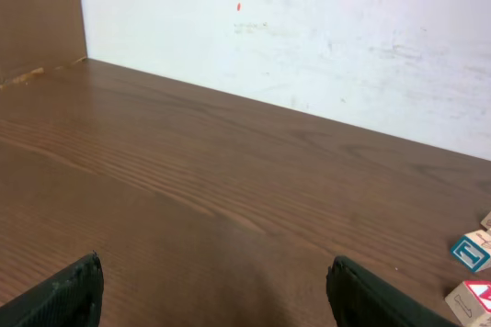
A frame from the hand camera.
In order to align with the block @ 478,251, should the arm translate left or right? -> Going by the photo, right.
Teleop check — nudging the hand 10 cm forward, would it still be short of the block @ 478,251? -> yes
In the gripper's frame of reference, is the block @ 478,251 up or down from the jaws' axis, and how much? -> Move the gripper 14.5 cm down.
